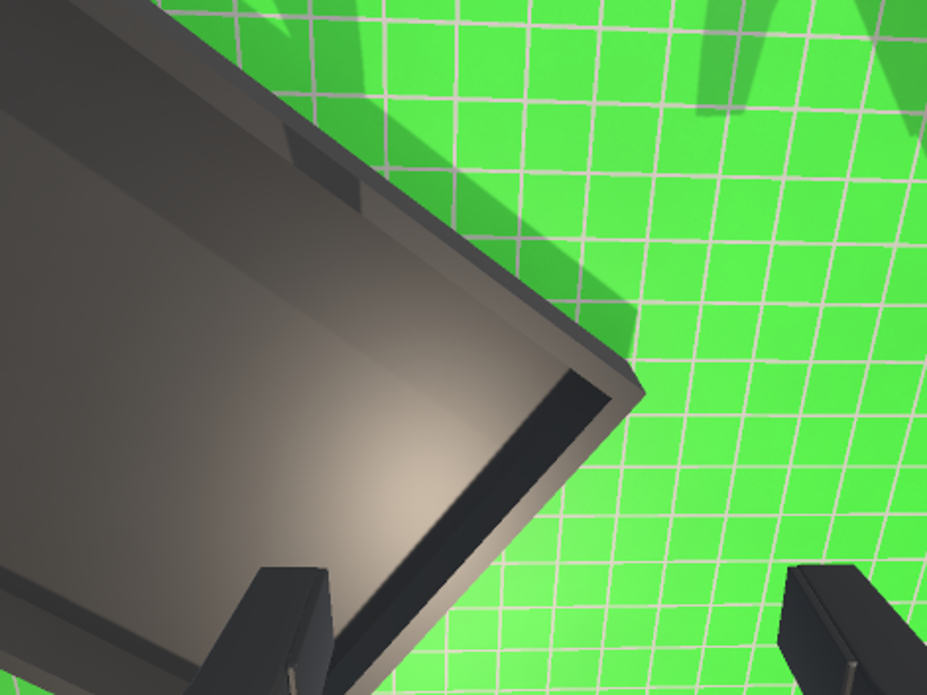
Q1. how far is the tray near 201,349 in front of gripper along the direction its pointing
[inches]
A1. 3.3 inches.

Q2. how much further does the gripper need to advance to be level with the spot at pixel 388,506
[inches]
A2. 3.5 inches in the pointing direction.

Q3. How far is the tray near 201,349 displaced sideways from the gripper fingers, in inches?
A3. Estimate: 3.2 inches to the left.

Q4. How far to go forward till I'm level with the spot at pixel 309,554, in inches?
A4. The spot at pixel 309,554: 3.5 inches.

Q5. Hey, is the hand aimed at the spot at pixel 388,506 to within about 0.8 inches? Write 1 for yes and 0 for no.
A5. 0

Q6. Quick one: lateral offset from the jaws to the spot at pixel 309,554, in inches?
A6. 2.4 inches to the left, approximately.

